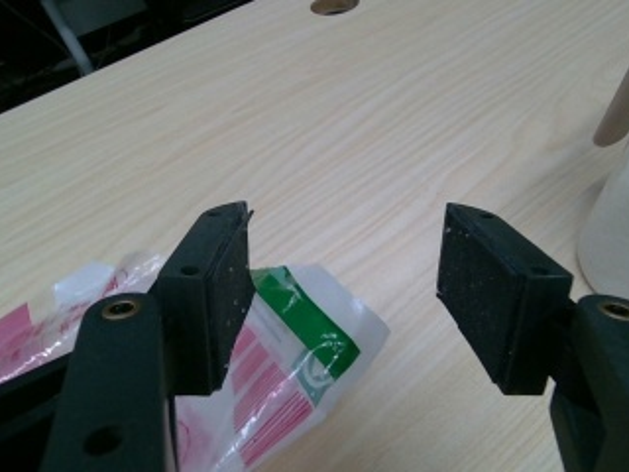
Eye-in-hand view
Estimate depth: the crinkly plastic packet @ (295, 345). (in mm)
128 mm

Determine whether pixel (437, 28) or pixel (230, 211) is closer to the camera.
Pixel (230, 211)

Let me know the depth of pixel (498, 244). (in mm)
83 mm

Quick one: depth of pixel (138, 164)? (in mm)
304 mm

